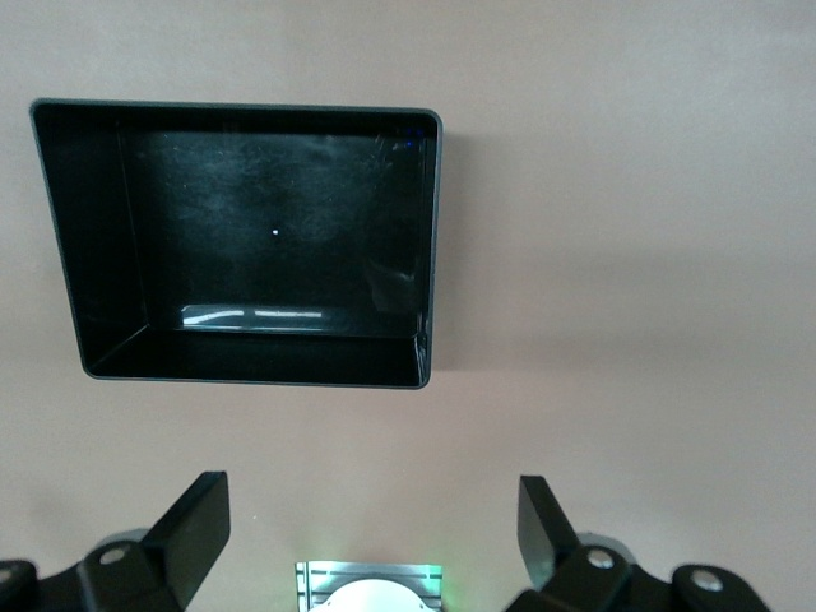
To grab the box at 431,242, do I steer left or right?
My answer: right.
How far should the end effector advance along its axis to be level with the box at 431,242? Round it.
27 cm from the fingertips.
Find how much the box at 431,242 is above or below the end effector axis, per the wrist camera. Round it.
Approximately 8 cm up.
